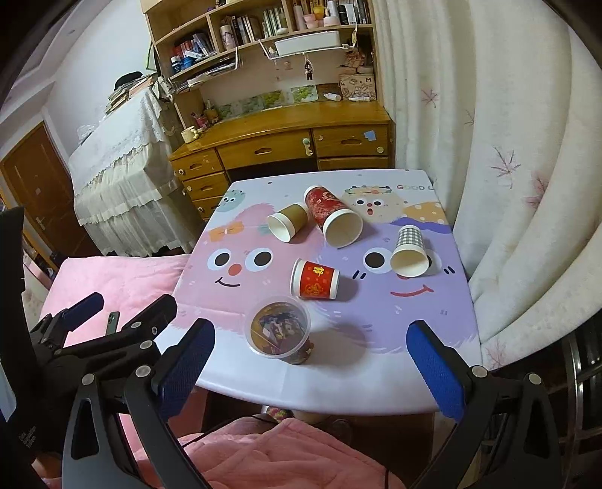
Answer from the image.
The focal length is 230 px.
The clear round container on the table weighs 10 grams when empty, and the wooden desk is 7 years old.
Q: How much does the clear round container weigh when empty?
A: The clear round container weighs 10 grams when empty.
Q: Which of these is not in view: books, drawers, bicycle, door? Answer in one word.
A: Bicycle
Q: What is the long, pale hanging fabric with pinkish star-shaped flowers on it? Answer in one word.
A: Curtain
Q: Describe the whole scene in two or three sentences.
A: A table with a cartoon-face cover stands in a room, with several paper cups and a clear round container on it. Black robot grippers with blue pads reach in from both sides. Behind the table are a wooden desk with shelves of books and a pale curtain.
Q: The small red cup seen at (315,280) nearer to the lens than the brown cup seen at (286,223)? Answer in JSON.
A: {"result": true}
